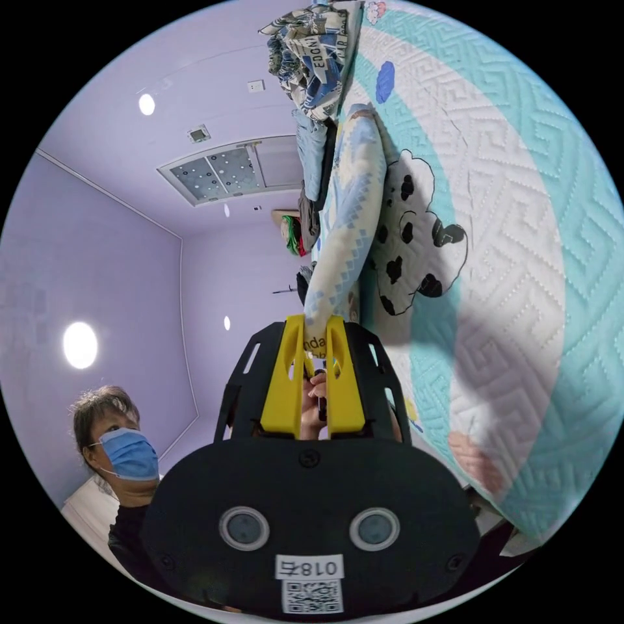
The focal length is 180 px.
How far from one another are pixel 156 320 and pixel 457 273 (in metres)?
2.93

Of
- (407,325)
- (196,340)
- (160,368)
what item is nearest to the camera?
(407,325)

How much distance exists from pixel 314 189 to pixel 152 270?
253.6cm

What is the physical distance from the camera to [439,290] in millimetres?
122

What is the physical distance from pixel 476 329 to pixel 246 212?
261.5cm

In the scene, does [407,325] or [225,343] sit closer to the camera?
[407,325]

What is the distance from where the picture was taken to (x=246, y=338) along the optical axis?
259.9 centimetres

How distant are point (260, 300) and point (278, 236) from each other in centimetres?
97.3

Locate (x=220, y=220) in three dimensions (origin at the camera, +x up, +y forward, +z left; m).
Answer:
(1.339, 2.110, 1.299)

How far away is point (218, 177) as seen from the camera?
4.352 ft

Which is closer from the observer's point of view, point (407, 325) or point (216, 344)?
point (407, 325)

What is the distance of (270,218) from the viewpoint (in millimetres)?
2312

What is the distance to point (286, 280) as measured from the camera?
2.58 meters

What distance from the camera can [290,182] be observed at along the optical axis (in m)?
1.65

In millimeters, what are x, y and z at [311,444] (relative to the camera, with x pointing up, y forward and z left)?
(-38, 48, 1)

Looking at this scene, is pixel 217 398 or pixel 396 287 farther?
pixel 217 398

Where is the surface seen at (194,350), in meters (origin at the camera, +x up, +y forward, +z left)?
(-0.516, 2.583, 1.951)

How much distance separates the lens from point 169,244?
6.938 ft

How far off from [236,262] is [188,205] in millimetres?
1063

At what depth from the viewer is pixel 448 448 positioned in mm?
99

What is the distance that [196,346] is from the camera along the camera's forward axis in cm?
257.8

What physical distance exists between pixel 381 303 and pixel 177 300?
314.8cm

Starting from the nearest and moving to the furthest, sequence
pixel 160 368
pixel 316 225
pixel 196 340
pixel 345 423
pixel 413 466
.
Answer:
pixel 413 466
pixel 345 423
pixel 316 225
pixel 160 368
pixel 196 340
